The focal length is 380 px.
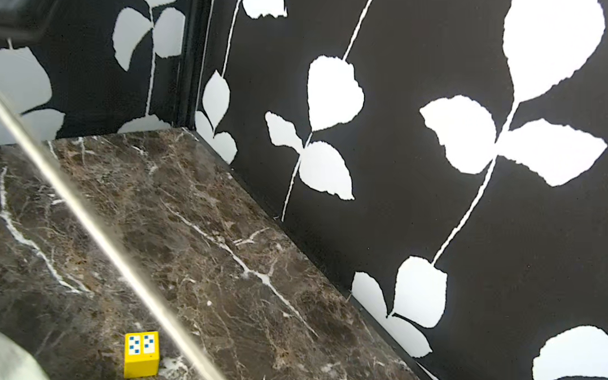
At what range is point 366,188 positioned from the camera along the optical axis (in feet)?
1.689

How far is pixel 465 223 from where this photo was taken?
1.413 feet

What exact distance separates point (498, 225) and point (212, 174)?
429 millimetres

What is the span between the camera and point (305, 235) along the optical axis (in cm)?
60.9

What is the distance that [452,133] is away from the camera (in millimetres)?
425

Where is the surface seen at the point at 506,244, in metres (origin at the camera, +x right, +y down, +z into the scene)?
(0.215, 0.056, 0.403)

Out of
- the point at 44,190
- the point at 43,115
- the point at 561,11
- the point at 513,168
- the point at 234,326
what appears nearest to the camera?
the point at 561,11

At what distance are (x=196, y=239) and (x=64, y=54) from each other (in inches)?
13.25

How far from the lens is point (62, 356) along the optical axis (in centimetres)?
33.6

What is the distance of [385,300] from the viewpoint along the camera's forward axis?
0.523 m

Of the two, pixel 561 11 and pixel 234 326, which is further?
pixel 234 326

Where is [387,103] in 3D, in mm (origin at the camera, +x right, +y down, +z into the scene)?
(101, -95, 473)

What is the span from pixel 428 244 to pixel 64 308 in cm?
41.0

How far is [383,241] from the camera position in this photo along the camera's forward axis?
0.512 m

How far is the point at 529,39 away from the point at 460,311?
28.0cm

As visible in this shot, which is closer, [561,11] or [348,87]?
[561,11]

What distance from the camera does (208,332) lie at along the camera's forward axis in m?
0.405
